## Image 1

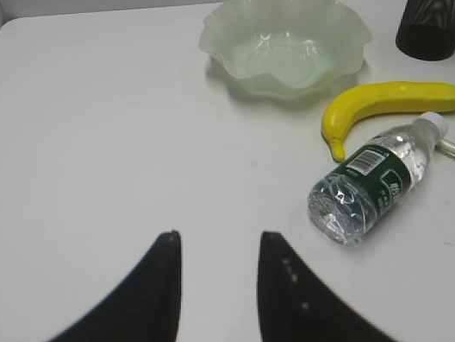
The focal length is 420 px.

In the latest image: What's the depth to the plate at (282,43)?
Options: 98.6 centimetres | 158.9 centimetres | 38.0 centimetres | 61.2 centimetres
61.2 centimetres
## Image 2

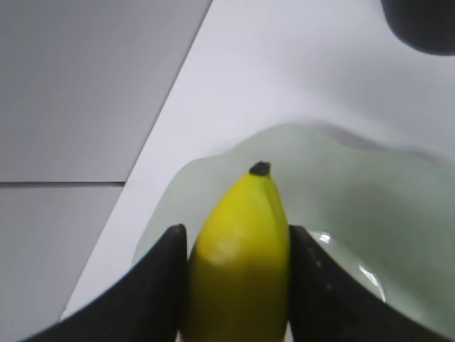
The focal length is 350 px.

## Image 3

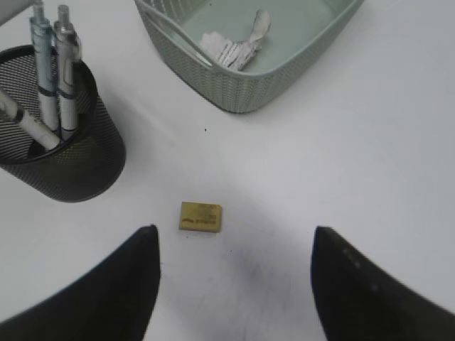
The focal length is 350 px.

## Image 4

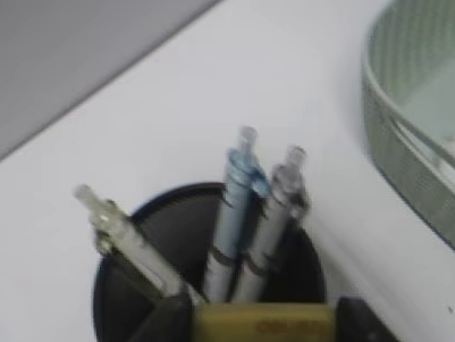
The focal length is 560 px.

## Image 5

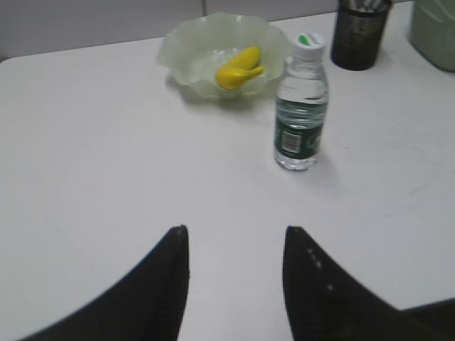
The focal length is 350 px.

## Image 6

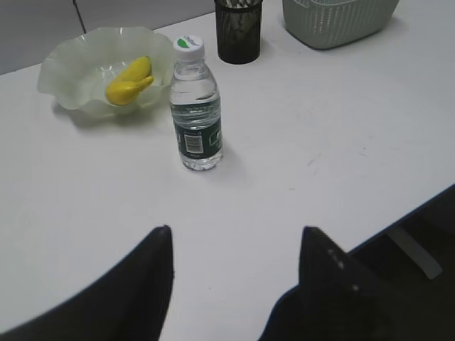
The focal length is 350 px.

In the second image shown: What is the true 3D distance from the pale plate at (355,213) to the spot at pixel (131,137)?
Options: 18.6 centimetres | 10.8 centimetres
18.6 centimetres
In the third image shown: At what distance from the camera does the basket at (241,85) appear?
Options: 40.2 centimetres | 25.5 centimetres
25.5 centimetres
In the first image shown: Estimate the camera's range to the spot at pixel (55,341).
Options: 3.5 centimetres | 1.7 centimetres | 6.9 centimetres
6.9 centimetres
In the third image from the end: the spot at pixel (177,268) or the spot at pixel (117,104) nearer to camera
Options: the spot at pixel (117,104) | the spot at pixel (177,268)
the spot at pixel (177,268)
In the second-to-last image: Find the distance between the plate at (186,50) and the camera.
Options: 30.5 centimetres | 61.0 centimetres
61.0 centimetres
